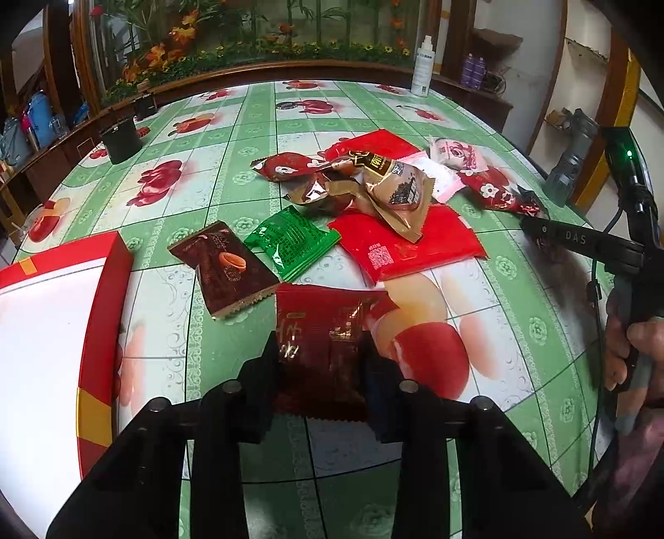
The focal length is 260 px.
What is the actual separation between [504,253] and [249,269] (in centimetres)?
20.0

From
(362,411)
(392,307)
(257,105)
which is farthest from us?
(257,105)

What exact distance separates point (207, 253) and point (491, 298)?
19.1 cm

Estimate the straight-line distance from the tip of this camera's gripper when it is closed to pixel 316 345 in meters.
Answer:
0.036

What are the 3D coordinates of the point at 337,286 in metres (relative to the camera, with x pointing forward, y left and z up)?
(0.152, -0.011, -0.009)

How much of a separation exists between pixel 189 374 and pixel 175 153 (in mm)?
282

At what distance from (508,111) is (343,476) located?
6.107 ft

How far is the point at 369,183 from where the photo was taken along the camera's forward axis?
159 mm

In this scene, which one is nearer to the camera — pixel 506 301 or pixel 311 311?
pixel 311 311

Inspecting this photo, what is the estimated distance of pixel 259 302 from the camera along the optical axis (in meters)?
0.144

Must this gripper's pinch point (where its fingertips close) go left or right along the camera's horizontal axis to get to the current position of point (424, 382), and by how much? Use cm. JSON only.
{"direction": "right", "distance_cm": 5.5}

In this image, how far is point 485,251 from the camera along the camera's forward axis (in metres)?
0.175

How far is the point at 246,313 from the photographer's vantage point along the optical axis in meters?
0.139

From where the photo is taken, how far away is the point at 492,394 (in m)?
0.109

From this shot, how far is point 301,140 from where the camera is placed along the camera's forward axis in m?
0.272

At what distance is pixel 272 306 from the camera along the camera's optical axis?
0.467 ft

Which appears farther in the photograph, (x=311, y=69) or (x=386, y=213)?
(x=311, y=69)

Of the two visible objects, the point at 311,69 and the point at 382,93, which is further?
the point at 311,69

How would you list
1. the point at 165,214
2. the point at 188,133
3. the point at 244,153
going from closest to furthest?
1. the point at 165,214
2. the point at 244,153
3. the point at 188,133

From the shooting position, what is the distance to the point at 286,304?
0.345 ft

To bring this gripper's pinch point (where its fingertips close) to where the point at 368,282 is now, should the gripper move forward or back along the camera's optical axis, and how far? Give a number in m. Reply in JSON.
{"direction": "forward", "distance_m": 0.023}

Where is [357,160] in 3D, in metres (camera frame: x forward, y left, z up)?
(0.156, -0.025, 0.073)

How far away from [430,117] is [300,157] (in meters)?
0.330

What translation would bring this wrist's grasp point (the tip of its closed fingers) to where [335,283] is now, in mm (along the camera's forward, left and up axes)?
(23, -10, 28)

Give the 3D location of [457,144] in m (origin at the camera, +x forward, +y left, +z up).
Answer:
(0.241, -0.162, 0.149)

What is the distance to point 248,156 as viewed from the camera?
0.249 m

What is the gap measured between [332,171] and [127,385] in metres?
0.186
